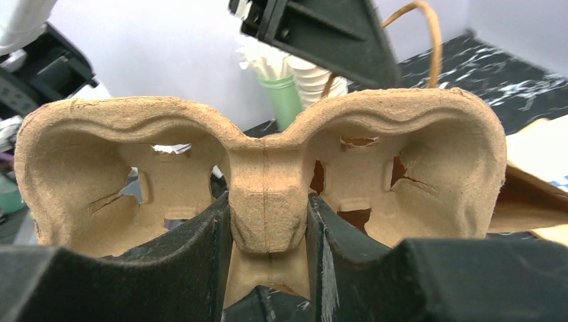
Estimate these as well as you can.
Looking at this photo, what's the depth of the spot at pixel column 335, row 136? Reply in plain English. From the viewpoint of this photo, the spot at pixel column 335, row 136 is 139 mm away.
Is the spot at pixel column 345, row 47 nearer to the camera than the spot at pixel column 486, row 39, or the other way round? Reply in plain English. Between the spot at pixel column 486, row 39 and the spot at pixel column 345, row 47, the lens is nearest to the spot at pixel column 345, row 47.
Is the spot at pixel column 153, row 242 farther from the camera than the spot at pixel column 199, row 127? Return a boolean. False
Estimate depth: the spot at pixel column 71, row 16. Reply in plain English. From where the picture was taken, the spot at pixel column 71, row 16 is about 537 mm away.
